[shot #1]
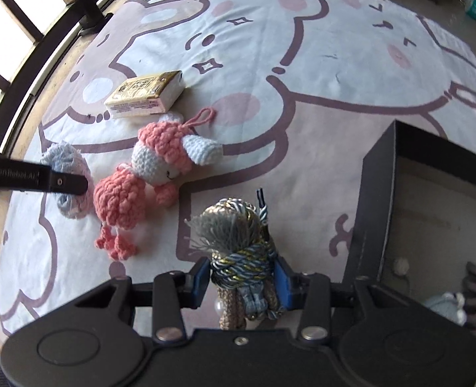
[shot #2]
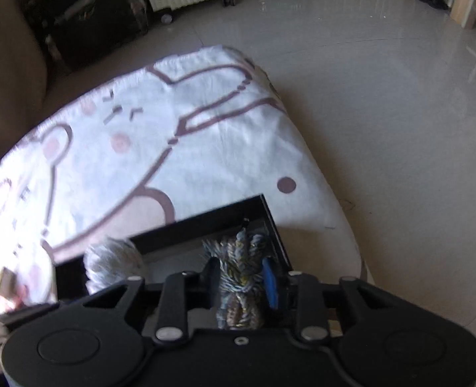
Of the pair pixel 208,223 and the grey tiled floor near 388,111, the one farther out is the grey tiled floor near 388,111.
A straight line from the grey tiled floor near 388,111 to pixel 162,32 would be 85.5 centimeters long.
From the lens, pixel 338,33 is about 64.9 centimeters away.
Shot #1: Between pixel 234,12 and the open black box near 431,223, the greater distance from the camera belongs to pixel 234,12.
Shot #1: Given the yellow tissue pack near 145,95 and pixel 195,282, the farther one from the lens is the yellow tissue pack near 145,95.
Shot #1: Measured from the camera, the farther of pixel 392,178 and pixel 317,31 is pixel 317,31.
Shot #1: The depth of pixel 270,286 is 12.6 centimeters.
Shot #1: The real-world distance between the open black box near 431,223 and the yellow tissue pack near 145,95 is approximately 29.5 centimeters.
